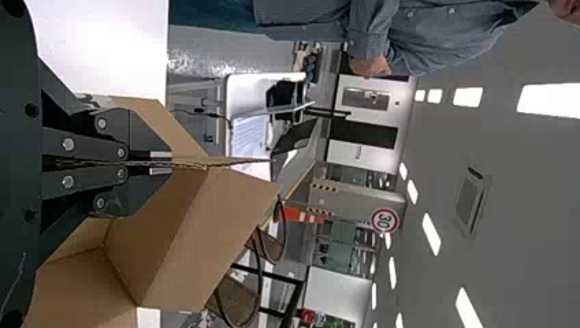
The depth of the surface at x=268, y=224 exceeds that of the surface at x=550, y=22 by 2.07 metres.
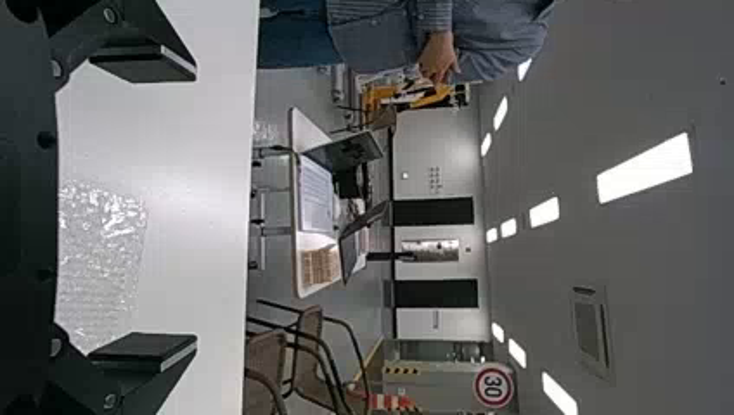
The depth of the surface at x=634, y=154 exceeds that of the surface at x=115, y=83 by 2.59 metres.
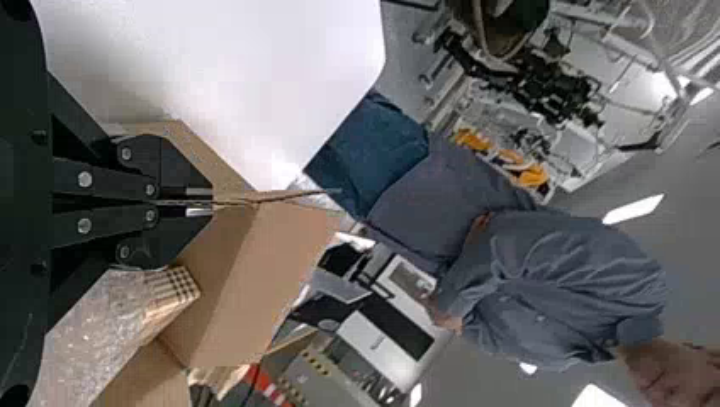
The depth of the surface at x=440, y=214 exceeds that of the surface at x=179, y=343 by 0.63 metres.
